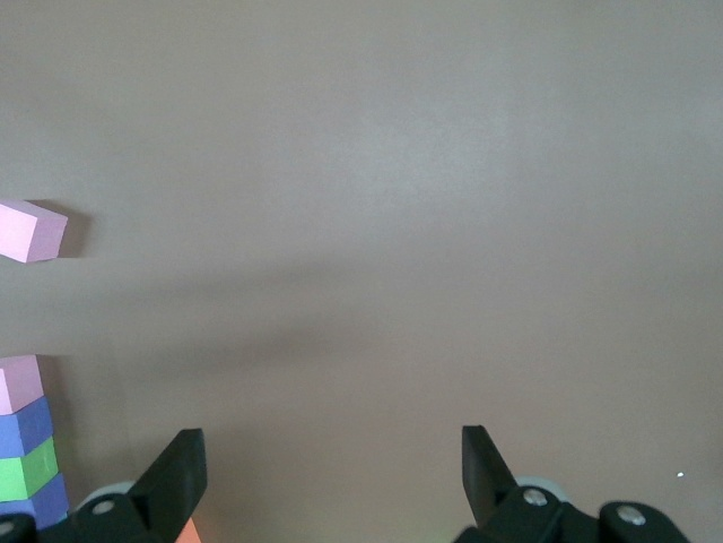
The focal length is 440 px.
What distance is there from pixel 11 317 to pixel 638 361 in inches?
35.62

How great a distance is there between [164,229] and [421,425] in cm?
46.3

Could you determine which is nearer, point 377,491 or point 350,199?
point 350,199

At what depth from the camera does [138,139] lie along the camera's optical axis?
576 mm

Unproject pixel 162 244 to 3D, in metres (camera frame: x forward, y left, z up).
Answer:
(0.597, 0.277, 0.039)

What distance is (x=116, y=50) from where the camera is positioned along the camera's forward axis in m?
0.559

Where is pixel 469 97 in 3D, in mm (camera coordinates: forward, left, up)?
(584, -141, 235)

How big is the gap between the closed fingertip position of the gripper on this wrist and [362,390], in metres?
0.487

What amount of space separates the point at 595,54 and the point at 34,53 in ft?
2.410

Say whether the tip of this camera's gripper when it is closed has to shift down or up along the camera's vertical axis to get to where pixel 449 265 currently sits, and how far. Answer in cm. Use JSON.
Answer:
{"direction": "up", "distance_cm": 7.1}

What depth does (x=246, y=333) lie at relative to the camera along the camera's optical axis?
61.9 cm

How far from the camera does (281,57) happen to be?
22.38 inches

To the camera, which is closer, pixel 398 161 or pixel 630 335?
pixel 398 161

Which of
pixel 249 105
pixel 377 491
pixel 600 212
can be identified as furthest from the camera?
pixel 377 491

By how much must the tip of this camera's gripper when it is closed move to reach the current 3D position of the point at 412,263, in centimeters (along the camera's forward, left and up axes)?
(45.0, -7.9, 7.4)

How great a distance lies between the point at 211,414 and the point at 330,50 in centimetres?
53.2

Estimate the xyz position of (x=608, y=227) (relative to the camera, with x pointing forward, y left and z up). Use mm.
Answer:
(617, -347, 64)

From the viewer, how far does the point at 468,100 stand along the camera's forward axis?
585 mm

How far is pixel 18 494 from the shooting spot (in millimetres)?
574

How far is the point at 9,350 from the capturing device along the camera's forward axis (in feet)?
1.998

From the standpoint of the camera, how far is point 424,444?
0.654 m

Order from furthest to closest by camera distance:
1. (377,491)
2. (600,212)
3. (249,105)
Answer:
(377,491), (600,212), (249,105)

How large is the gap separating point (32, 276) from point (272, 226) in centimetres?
33.9

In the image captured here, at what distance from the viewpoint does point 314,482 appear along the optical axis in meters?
0.656

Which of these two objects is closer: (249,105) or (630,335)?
(249,105)

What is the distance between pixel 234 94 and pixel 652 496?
86.4 cm

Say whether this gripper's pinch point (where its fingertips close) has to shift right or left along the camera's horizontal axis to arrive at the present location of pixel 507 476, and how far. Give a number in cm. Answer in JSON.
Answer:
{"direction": "right", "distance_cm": 4.9}
